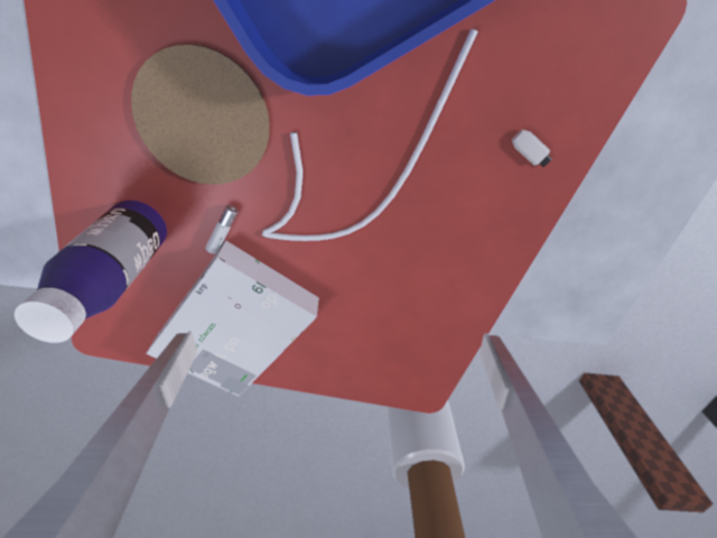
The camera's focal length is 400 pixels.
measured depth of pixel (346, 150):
29.5 cm.
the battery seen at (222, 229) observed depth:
31.7 cm.
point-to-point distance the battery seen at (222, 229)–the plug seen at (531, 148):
24.2 cm.
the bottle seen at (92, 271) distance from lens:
24.4 cm.
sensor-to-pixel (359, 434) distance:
203.6 cm.
